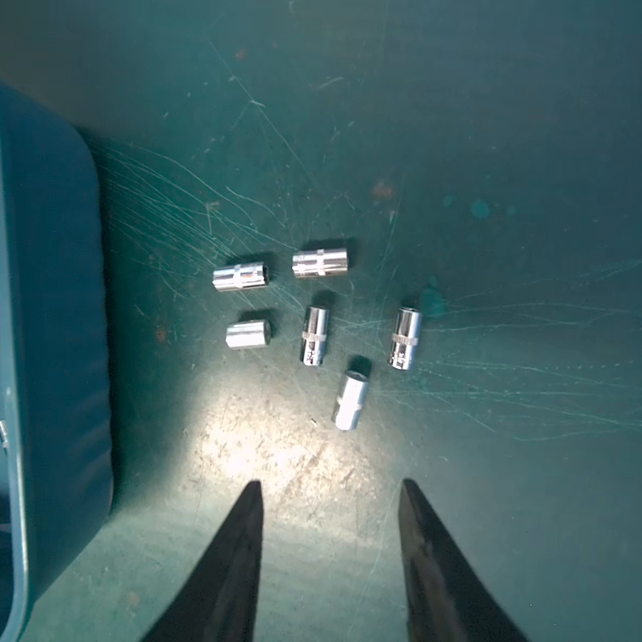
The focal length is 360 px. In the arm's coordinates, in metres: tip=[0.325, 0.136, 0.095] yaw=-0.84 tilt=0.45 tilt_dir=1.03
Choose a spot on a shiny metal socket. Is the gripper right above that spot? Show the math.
Shiny metal socket: pixel (410, 317)
Spot straight below the gripper: (345, 419)
Offset right in the picture ≈ 0.029 m
Offset up in the picture ≈ 0.045 m
Picture right, in the arm's axes = (cos(yaw), sin(yaw)) = (cos(-0.84), sin(-0.84)) = (0.667, -0.745)
Picture up, in the arm's axes = (-sin(yaw), cos(yaw)) = (0.745, 0.667)
Move = offset right × picture right + offset up × picture up = 0.029 × (0.667, -0.745) + 0.045 × (0.745, 0.667) = (0.053, 0.008) m
Goal = tip + move = (0.325, 0.136) + (0.053, 0.008) = (0.378, 0.144) m
Length of the move = √(0.053² + 0.008²) = 0.054 m
Lined up (within 0.02 m)? 0.054 ≥ 0.02, so no
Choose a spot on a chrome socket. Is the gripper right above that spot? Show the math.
Chrome socket: pixel (249, 275)
Spot straight below the gripper: (345, 419)
Offset right in the picture ≈ -0.047 m
Offset up in the picture ≈ 0.063 m
Picture right, in the arm's axes = (cos(yaw), sin(yaw)) = (cos(-0.84), sin(-0.84)) = (0.667, -0.745)
Picture up, in the arm's axes = (-sin(yaw), cos(yaw)) = (0.745, 0.667)
Move = offset right × picture right + offset up × picture up = -0.047 × (0.667, -0.745) + 0.063 × (0.745, 0.667) = (0.016, 0.077) m
Goal = tip + move = (0.325, 0.136) + (0.016, 0.077) = (0.341, 0.213) m
Length of the move = √(0.016² + 0.077²) = 0.079 m
Lined up (within 0.02 m)? 0.079 ≥ 0.02, so no
